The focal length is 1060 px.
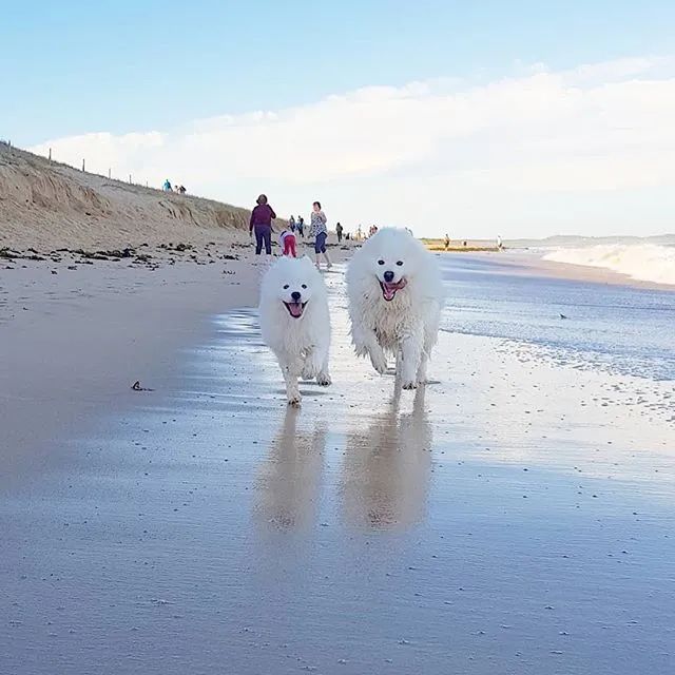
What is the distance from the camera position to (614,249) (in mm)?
43062

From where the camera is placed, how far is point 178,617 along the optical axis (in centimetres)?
266

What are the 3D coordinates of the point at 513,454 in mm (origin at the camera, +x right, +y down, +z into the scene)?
(798, 530, 4820)

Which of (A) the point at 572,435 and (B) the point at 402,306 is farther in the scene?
(B) the point at 402,306

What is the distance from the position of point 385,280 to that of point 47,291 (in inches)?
209

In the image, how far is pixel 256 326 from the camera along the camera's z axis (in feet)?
33.1

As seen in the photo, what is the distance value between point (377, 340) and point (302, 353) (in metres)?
1.11

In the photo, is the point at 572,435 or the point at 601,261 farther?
the point at 601,261

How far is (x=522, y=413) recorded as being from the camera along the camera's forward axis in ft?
19.4

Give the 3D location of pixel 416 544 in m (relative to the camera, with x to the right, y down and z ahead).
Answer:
(0.25, 0.66, 3.37)

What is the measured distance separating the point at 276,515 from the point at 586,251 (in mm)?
46700

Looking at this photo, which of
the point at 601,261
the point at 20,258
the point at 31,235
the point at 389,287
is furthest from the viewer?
the point at 601,261

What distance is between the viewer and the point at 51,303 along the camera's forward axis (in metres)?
10.3

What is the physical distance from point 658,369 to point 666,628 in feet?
17.9

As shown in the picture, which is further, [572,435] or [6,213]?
[6,213]

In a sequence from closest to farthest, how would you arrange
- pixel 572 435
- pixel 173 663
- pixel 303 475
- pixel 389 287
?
pixel 173 663, pixel 303 475, pixel 572 435, pixel 389 287

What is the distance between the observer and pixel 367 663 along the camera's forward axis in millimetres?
2443

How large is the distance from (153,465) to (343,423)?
149cm

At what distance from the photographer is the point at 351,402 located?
634 centimetres

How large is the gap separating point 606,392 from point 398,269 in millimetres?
1707

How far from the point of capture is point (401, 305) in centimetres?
761

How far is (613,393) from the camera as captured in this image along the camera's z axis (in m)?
6.70

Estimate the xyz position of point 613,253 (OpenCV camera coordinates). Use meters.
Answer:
(10.99, -3.34, 42.28)
